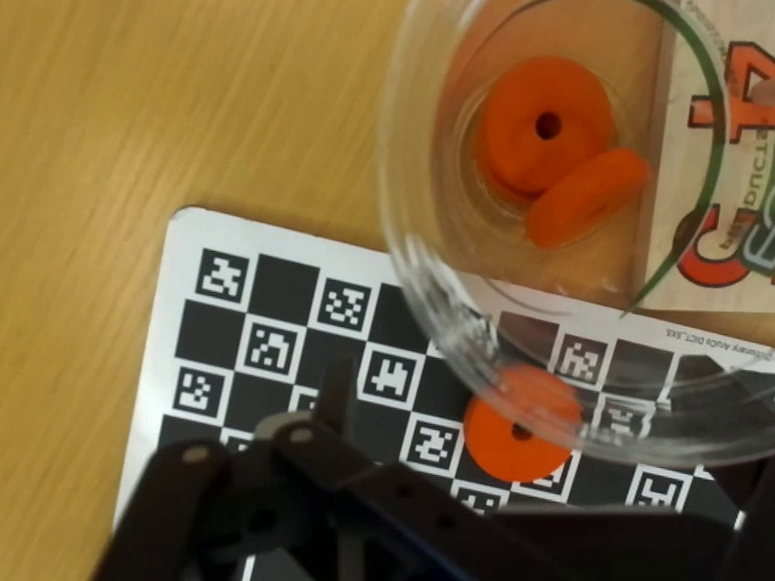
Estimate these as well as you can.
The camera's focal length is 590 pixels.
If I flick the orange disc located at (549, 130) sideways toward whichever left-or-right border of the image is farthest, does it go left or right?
left
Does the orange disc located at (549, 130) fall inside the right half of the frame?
yes
